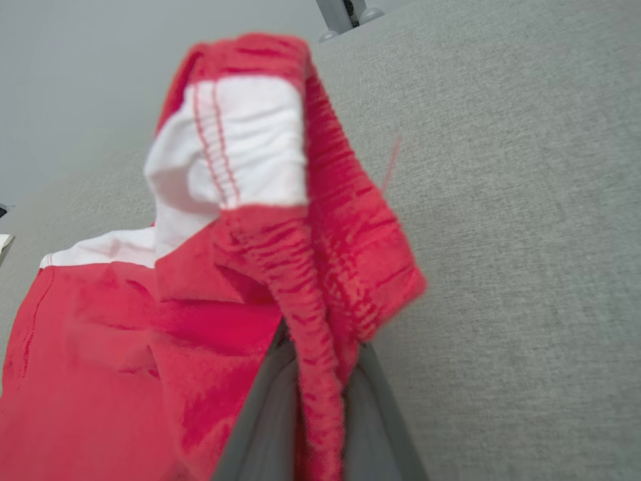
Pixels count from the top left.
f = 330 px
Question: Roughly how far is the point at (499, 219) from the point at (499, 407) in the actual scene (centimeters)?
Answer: 6.9 cm

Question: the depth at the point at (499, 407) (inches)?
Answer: The point at (499, 407) sits about 4.1 in away.

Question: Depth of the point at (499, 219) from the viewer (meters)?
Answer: Roughly 0.132 m from the viewpoint.

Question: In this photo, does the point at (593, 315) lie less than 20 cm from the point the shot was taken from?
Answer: yes

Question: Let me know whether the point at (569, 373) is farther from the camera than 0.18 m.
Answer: no

